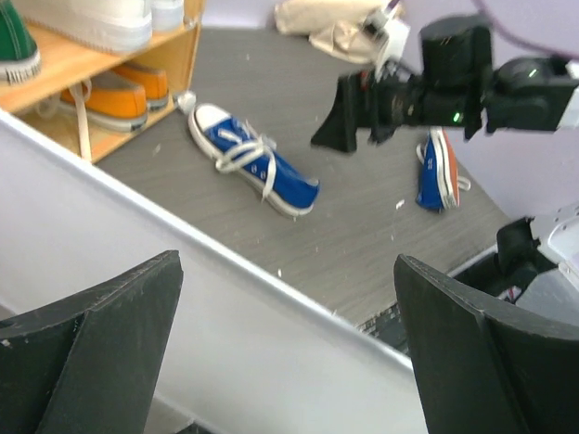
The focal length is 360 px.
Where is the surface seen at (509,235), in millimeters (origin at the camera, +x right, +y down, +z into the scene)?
(349, 29, 573)

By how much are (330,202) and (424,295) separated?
0.526m

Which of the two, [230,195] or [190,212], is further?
[230,195]

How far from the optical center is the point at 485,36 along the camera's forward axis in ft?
1.188

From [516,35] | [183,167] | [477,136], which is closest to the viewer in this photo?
[183,167]

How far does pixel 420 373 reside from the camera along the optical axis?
0.392ft

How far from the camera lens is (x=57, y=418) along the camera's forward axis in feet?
0.243

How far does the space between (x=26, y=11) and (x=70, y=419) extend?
0.492 meters

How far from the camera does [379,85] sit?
1.464 ft

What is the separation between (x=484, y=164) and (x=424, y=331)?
906 millimetres

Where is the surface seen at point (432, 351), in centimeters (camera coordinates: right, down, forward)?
(4.3, 4.1, 11.0)

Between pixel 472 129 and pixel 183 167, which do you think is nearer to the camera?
pixel 472 129

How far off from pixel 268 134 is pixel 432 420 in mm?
616

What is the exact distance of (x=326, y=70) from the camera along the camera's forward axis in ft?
2.914

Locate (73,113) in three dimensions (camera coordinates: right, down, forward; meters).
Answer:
(-0.303, -0.145, 0.513)

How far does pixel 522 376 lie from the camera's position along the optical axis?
0.223ft

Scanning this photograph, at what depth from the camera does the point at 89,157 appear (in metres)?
0.493

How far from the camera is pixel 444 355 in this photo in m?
0.102

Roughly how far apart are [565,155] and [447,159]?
25.5 centimetres

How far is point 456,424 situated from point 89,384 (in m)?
0.091

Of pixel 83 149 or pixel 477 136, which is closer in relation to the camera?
pixel 83 149

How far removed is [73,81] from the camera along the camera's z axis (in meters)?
0.392

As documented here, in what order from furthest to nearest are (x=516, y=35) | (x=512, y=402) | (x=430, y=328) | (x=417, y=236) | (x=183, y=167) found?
(x=516, y=35) > (x=417, y=236) > (x=183, y=167) > (x=430, y=328) > (x=512, y=402)
